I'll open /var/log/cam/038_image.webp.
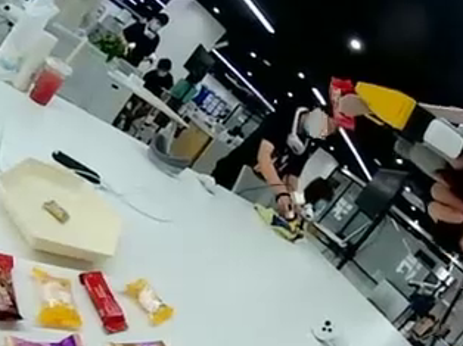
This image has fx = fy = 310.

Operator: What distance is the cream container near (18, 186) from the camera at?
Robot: about 0.387 m
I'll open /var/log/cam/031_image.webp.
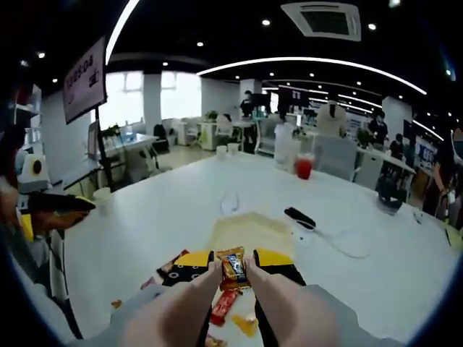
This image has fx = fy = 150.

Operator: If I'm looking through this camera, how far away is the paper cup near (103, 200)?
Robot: about 0.402 m
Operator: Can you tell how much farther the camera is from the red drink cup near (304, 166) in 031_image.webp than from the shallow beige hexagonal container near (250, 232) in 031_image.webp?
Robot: about 0.308 m
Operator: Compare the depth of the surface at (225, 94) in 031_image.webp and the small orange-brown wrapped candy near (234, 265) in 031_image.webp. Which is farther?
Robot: the surface at (225, 94) in 031_image.webp
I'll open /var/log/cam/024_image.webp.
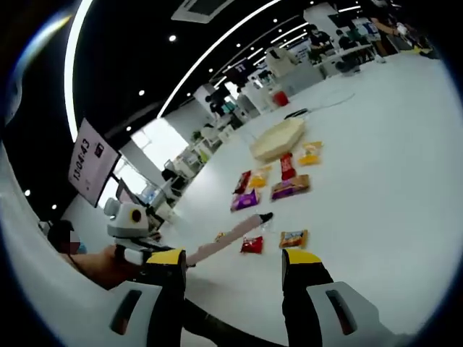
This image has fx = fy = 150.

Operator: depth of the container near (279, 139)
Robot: about 0.495 m
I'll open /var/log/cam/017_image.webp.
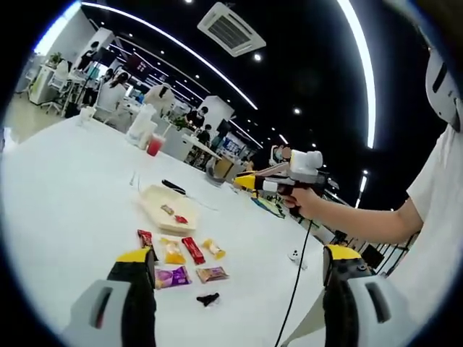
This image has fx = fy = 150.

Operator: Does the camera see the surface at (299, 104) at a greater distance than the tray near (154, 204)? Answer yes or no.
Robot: yes
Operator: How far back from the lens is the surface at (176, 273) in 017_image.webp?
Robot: about 0.250 m
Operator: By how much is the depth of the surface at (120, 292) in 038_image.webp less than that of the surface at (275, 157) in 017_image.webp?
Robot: 1.474 m
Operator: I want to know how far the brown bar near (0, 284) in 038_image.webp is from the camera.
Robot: about 0.227 m
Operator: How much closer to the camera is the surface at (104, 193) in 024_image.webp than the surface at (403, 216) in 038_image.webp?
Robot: 2.400 m
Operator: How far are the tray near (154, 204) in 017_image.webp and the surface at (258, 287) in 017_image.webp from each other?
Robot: about 0.414 m
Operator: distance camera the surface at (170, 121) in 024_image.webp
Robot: about 5.286 m
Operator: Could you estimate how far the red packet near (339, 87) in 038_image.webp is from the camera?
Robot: about 0.241 m
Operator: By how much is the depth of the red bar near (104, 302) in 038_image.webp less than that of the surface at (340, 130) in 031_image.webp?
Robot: 1.361 m
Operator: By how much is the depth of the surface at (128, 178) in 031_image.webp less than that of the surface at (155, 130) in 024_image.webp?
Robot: 2.499 m
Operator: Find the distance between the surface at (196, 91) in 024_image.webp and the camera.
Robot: about 5.503 m
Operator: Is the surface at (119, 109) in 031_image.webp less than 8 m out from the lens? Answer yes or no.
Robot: yes
